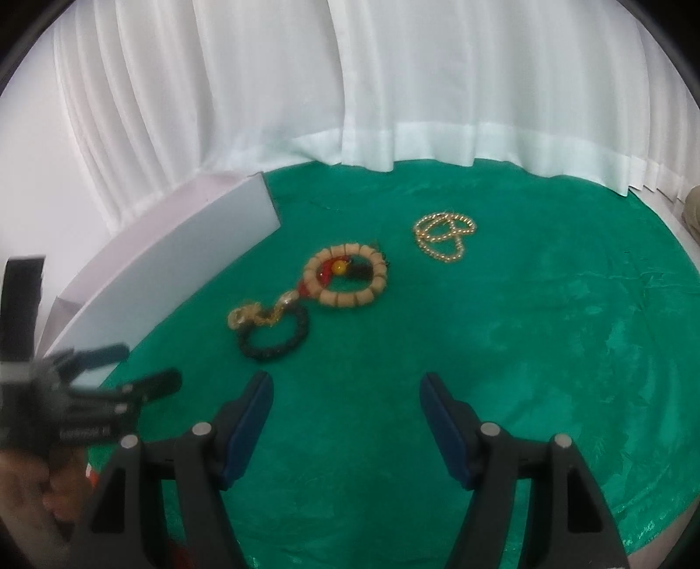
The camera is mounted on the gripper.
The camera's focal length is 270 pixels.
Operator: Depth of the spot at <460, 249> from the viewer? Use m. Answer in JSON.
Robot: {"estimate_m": 0.286}
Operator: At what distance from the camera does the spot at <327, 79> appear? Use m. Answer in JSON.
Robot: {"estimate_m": 0.443}
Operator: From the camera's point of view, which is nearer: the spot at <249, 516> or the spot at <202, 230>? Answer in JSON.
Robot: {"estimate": "spot at <249, 516>"}
